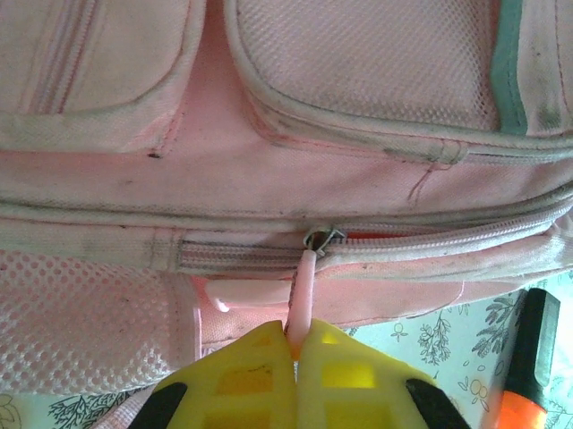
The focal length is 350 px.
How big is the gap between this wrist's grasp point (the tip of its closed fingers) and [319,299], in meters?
0.040

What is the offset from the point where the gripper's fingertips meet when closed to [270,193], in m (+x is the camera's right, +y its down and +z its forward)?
(-0.008, -0.041, 0.014)

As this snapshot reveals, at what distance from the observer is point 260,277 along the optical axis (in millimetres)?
111

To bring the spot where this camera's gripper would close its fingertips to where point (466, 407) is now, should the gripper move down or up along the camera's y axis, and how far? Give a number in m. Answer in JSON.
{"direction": "down", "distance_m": 0.080}

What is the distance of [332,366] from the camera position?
2.82 inches

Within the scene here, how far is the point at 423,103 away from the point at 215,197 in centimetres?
7.0

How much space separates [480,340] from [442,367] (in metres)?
0.035

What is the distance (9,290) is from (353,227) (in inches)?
4.09

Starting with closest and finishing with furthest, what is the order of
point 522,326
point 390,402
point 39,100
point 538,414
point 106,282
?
point 390,402
point 39,100
point 106,282
point 538,414
point 522,326

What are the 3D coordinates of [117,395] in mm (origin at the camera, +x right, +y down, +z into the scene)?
(-73, 77, 147)

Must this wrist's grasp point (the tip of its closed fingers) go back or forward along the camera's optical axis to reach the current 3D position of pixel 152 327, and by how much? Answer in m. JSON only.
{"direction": "forward", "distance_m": 0.019}

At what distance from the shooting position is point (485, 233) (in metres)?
0.107

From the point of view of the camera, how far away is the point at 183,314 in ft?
0.377

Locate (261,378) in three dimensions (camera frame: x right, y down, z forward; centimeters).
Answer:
(-0.5, 3.2, 6.7)

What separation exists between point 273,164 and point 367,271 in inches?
1.78

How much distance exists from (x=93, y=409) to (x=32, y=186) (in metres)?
0.103

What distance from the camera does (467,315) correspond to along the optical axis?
0.219 m

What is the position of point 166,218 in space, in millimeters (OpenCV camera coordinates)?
(-36, 1, 102)

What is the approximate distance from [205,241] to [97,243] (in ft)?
0.100

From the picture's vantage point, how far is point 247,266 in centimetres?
10.9

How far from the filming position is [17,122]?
0.088 metres

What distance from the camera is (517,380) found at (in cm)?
21.0

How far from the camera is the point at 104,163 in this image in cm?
9.8

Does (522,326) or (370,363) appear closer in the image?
(370,363)

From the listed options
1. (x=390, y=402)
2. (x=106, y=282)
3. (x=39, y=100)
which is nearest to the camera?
(x=390, y=402)

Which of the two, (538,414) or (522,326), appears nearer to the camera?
(538,414)

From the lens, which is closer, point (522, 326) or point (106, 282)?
point (106, 282)
